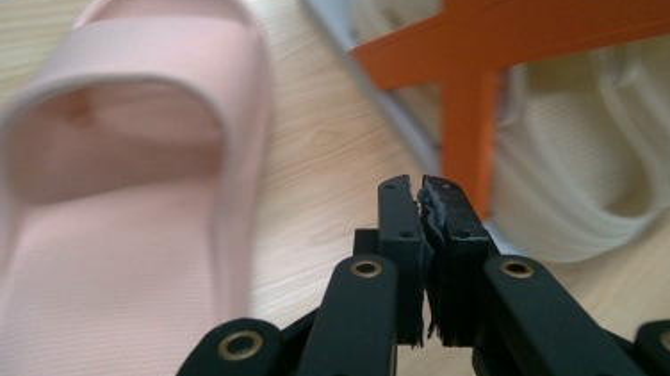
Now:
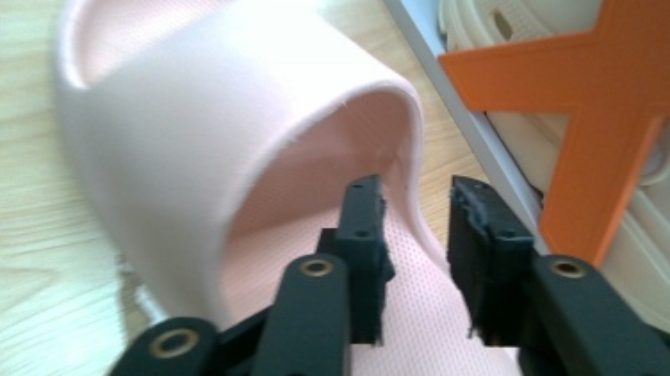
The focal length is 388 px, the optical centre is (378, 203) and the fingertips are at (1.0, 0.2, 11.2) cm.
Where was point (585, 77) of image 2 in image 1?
[443, 48]
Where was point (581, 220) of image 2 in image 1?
[465, 162]
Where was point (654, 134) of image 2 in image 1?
[495, 85]
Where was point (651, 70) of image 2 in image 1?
[478, 36]
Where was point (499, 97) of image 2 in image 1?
[396, 75]
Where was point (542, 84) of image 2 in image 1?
[419, 59]
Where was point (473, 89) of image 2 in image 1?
[379, 73]
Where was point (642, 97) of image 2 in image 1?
[477, 57]
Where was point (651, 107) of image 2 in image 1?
[483, 64]
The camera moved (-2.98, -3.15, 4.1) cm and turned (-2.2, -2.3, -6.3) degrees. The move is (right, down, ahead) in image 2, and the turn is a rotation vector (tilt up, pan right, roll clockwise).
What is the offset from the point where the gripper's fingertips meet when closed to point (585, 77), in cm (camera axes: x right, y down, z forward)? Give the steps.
In image 1: (443, 48)
Lens distortion: small
With the camera's turn undone = (443, 48) rotated by (2.2, 2.3, 6.3) degrees = (478, 38)
Shift in x = 478 - 585 = -107 px
Pixels from centre = 478 - 378 = 100 px
Depth = (focal length * move right - pixels from centre * move ahead) / shift = (388 * (-2.98) - 100 * 4.1) / (-107) = (-1156.24 - 410) / (-107) = -1566.24 / (-107) = 14.6 cm
Right of the camera = (x - centre x) * depth / focal length = (585 - 378) * 14.6 / 388 = 7.8 cm
Down from the camera = (y - centre y) * depth / focal length = (77 - 203) * 14.6 / 388 = -4.7 cm
From the fingertips = (right, down, depth) - fingertips = (7.8, -4.7, 14.6) - (1.0, 0.2, 11.2) = (6.8, -4.9, 3.4) cm
Is that point where the fingertips would close? no
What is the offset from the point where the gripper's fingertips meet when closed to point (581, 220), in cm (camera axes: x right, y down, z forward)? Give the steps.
In image 1: (465, 162)
Lens distortion: small
With the camera's turn undone = (465, 162) rotated by (2.2, 2.3, 6.3) degrees = (487, 157)
Shift in x = 487 - 581 = -94 px
Pixels from centre = 487 - 378 = 109 px
Depth = (focal length * move right - pixels from centre * move ahead) / shift = (388 * (-2.98) - 109 * 4.1) / (-94) = (-1156.24 - 446.9) / (-94) = -1603.14 / (-94) = 17.1 cm
Right of the camera = (x - centre x) * depth / focal length = (581 - 378) * 17.1 / 388 = 8.9 cm
Down from the camera = (y - centre y) * depth / focal length = (220 - 203) * 17.1 / 388 = 0.7 cm
From the fingertips = (right, down, depth) - fingertips = (8.9, 0.7, 17.1) - (1.0, 0.2, 11.2) = (7.9, 0.5, 5.9) cm
Is that point where the fingertips would close? no
